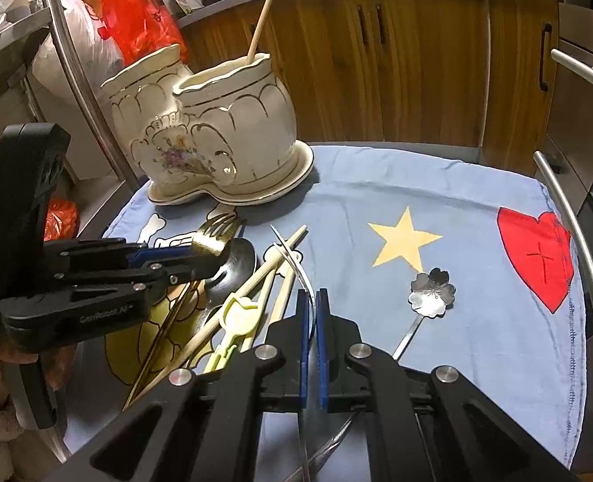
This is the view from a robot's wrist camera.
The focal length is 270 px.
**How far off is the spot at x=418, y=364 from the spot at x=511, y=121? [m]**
0.767 m

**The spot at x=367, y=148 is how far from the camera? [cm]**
25.4 cm

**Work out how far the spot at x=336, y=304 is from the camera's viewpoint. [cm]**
15.8 cm

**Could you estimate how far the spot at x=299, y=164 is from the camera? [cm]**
22.8 cm

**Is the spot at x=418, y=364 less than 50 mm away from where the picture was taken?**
nope

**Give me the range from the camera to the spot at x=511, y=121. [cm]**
52.3 cm

